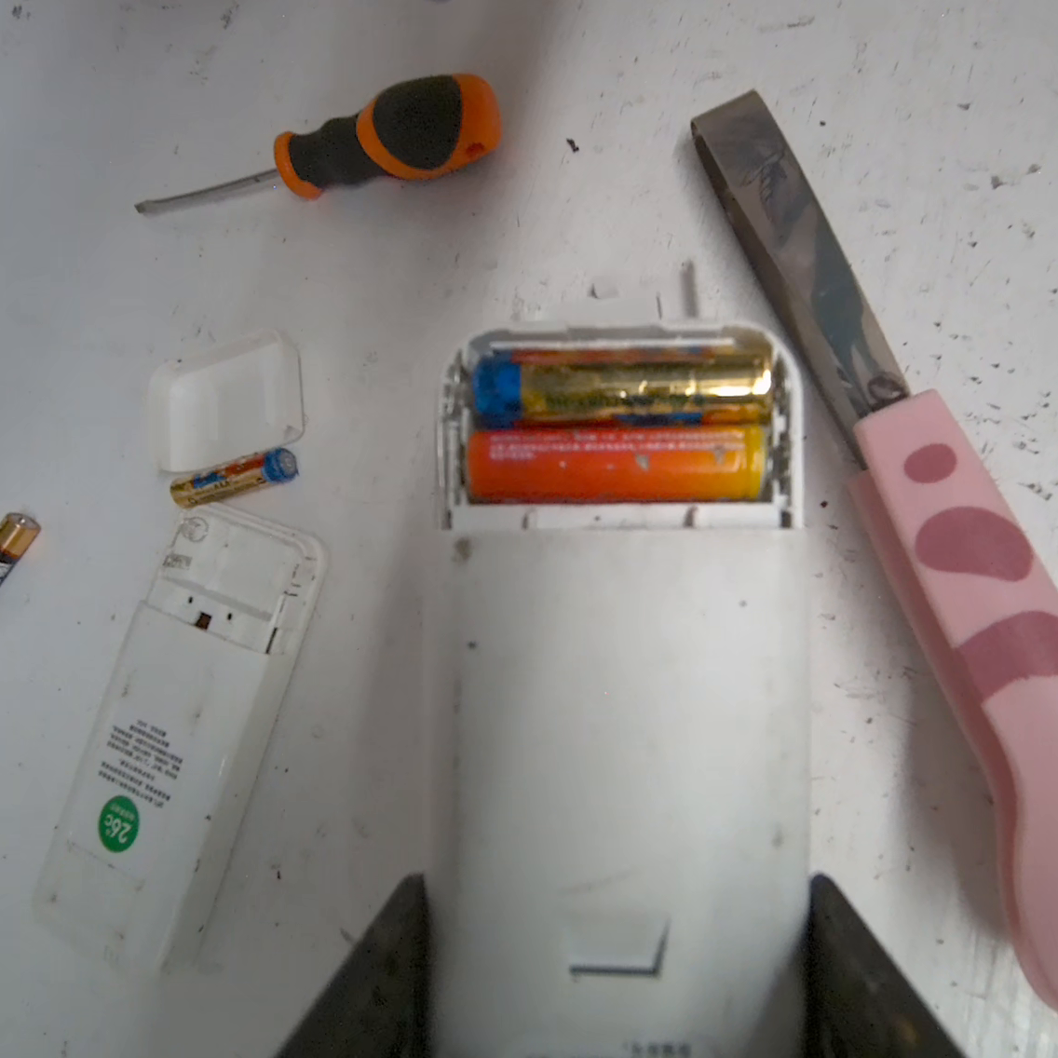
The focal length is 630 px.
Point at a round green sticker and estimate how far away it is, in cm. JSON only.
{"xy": [117, 823], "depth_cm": 18.5}
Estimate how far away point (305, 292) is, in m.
0.226
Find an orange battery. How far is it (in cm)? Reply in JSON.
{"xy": [613, 467], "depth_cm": 8.9}
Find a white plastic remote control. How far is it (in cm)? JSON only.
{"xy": [622, 697], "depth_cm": 8.2}
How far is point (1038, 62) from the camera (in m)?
0.181
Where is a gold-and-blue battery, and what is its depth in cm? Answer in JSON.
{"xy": [622, 389], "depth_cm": 9.0}
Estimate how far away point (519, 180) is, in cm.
21.4
